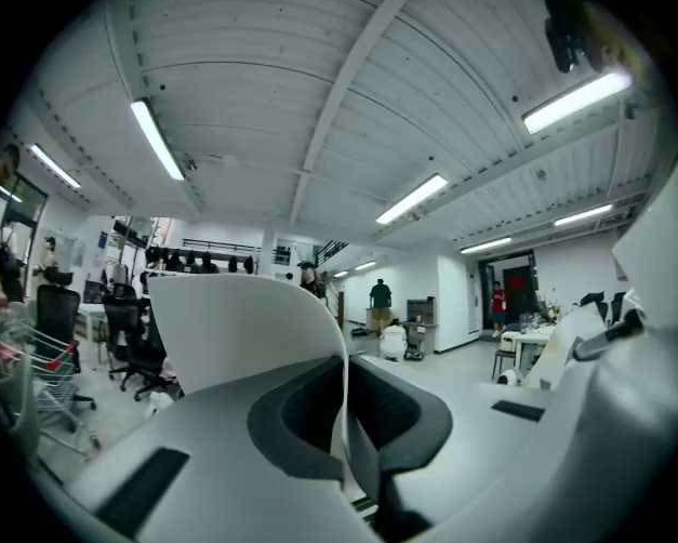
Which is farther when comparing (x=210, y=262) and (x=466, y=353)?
(x=466, y=353)

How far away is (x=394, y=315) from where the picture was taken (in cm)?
469.7

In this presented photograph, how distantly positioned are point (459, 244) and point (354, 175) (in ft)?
11.221

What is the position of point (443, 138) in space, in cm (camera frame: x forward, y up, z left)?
(130.3, 146.3, -113.4)

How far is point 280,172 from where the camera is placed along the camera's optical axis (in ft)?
6.736

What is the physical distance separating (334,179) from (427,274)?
314.3cm

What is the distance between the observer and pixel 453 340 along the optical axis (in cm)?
338.4

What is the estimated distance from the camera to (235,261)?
2.365 m

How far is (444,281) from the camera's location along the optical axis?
11.727ft

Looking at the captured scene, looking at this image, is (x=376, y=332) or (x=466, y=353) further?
(x=376, y=332)

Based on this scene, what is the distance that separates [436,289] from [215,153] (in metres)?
4.826

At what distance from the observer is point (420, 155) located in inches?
63.02

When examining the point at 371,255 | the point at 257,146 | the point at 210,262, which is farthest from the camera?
the point at 371,255

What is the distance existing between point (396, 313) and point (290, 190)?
4.186 meters

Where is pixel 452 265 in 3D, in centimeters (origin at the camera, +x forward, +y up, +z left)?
(378.3, 16.2, -298.9)

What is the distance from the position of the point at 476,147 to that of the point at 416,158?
745 mm

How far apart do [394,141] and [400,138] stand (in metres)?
0.077

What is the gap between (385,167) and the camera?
1885 millimetres

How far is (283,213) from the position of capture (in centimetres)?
319.1

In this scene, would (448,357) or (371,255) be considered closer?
(448,357)

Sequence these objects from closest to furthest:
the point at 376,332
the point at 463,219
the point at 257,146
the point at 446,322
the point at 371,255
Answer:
the point at 257,146 < the point at 463,219 < the point at 446,322 < the point at 376,332 < the point at 371,255

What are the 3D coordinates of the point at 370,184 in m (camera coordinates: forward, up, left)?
(2.249, 1.303, -0.460)

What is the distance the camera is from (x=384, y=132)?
1390 millimetres
